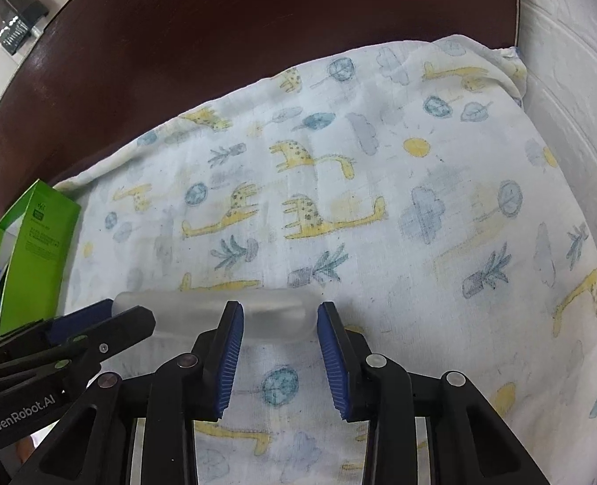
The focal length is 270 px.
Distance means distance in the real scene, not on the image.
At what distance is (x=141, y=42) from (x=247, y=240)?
0.163m

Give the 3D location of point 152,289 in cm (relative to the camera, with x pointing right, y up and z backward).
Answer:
(-9.5, -3.1, -16.0)

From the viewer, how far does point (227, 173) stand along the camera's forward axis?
17.8cm

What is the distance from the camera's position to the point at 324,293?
128mm

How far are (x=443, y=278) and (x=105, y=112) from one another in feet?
0.899

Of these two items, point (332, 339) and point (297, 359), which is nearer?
point (332, 339)

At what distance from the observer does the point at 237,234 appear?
6.13 inches

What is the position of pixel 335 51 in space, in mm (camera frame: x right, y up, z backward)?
(29, 136, -160)

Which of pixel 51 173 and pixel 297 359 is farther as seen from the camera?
pixel 51 173

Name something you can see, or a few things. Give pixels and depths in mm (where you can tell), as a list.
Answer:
- carton [37, 256]
- case [192, 313]: 136 mm

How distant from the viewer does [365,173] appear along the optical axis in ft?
0.478

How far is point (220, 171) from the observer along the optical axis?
18.1 centimetres

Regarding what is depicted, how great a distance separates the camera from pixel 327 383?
11.1 cm

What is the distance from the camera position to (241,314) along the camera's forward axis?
114 mm

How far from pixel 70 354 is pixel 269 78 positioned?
0.212m

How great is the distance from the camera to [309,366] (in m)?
0.116

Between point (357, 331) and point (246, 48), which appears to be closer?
point (357, 331)

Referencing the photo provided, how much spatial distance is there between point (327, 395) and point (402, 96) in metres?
0.182
